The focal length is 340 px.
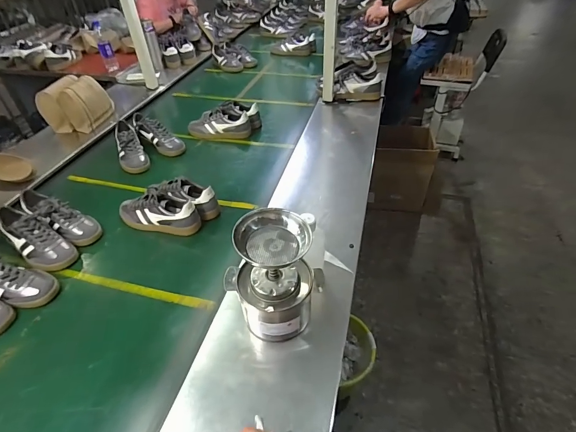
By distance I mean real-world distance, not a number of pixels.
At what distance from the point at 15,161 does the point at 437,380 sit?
1.681 metres

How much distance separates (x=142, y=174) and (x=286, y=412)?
3.114 feet

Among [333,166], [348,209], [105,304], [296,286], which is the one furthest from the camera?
[333,166]

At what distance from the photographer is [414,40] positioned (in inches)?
87.59

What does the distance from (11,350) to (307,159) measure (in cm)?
90.6

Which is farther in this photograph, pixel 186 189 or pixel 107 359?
pixel 186 189

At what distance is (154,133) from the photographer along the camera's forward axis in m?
1.258

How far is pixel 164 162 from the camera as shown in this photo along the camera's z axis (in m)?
1.230

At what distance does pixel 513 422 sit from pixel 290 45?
82.91 inches

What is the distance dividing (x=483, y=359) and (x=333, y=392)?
1119 millimetres

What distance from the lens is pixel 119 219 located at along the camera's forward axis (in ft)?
3.217

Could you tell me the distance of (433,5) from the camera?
186.9 centimetres

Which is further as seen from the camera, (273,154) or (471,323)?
(471,323)

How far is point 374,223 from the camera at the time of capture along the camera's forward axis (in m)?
1.897

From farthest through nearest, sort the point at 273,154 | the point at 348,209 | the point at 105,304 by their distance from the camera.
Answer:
the point at 273,154, the point at 348,209, the point at 105,304

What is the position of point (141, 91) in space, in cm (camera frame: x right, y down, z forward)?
(-80.9, -68.8, 185.8)

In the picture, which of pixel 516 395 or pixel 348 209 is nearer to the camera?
pixel 348 209

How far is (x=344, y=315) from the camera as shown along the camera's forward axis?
702mm

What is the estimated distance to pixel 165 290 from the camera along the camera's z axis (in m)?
0.788

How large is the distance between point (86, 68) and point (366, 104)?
168.0 cm

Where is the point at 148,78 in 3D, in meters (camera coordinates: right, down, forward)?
(-0.668, -0.660, 1.616)

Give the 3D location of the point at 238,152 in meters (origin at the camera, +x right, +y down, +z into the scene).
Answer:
(-0.189, -0.244, 1.291)

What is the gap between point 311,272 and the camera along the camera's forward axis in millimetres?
637
